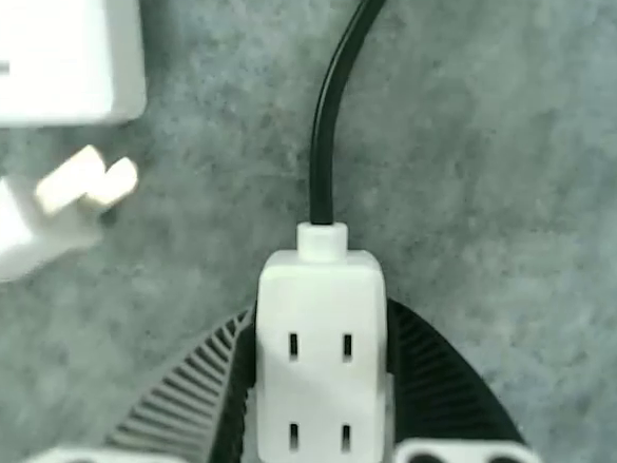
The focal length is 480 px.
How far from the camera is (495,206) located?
0.124 metres

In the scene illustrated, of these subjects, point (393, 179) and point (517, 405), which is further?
point (517, 405)

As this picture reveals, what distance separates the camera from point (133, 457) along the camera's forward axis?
73 mm

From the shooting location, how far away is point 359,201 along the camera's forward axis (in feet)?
0.382

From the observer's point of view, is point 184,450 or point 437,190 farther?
point 437,190

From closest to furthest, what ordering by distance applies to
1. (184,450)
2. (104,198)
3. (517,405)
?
(184,450)
(104,198)
(517,405)

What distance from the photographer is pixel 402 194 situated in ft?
0.388

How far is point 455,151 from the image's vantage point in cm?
11.8

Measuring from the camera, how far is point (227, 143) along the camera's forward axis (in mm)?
107

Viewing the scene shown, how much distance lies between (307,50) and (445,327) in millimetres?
80

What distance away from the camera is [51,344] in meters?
0.111

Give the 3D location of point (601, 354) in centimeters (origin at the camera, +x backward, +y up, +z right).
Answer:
(-14.3, -3.7, 8.8)

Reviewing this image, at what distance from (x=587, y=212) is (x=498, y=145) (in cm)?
3.4

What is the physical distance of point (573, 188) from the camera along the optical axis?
12.7 cm

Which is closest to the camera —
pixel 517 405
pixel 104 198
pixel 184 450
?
pixel 184 450

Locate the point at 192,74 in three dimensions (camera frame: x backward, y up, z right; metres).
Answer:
(-0.102, 0.034, -0.025)

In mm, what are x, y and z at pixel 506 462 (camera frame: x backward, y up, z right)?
(-72, -35, 30)

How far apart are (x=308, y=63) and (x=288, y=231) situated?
39 mm

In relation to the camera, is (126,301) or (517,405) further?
(517,405)

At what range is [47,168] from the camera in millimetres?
101

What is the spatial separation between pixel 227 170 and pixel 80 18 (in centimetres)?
4.3

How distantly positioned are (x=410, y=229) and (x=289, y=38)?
0.054m

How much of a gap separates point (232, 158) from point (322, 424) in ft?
0.206
